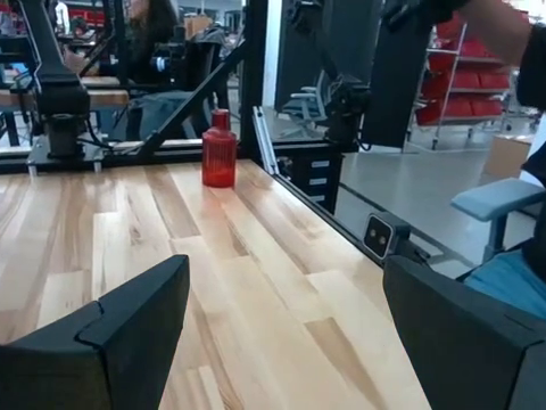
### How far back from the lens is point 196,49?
176 centimetres.

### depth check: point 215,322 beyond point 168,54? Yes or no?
No.

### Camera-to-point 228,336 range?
32 centimetres.

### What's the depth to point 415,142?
440 centimetres.

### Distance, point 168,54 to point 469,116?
370 centimetres.

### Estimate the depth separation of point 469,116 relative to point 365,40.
62 centimetres.

